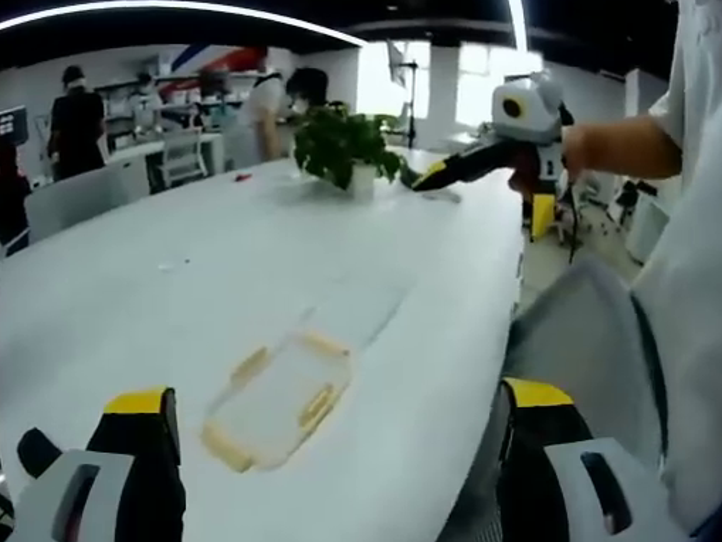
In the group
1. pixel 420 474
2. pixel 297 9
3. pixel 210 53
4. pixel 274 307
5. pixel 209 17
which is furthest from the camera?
pixel 210 53

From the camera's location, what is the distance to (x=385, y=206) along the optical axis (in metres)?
0.91

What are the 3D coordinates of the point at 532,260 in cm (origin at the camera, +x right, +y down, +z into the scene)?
(158.0, -7.2, 244.9)

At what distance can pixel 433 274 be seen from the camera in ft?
1.89

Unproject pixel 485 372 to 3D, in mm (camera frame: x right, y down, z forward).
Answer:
(169, 138, 366)

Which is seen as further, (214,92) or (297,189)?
(214,92)

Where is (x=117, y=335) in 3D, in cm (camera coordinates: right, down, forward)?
(-37.3, 10.9, 34.6)

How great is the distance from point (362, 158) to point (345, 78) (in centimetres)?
596.6

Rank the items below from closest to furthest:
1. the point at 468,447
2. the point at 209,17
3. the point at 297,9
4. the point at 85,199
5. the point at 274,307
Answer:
1. the point at 468,447
2. the point at 274,307
3. the point at 85,199
4. the point at 209,17
5. the point at 297,9

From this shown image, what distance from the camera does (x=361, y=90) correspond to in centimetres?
545.0

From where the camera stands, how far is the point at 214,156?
2755 millimetres

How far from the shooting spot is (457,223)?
0.82 m

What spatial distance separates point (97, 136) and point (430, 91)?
5.51 meters

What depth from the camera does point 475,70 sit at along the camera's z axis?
14.735 ft

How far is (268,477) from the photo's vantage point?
0.23 m

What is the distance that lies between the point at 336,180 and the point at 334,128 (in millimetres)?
166

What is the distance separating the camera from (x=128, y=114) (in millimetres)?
3219

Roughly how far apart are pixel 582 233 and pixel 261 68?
6.47 metres

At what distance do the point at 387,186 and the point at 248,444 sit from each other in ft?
3.30

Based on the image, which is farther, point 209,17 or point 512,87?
point 209,17

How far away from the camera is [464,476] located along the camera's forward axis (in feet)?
0.79

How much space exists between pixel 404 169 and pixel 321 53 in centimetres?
632.4
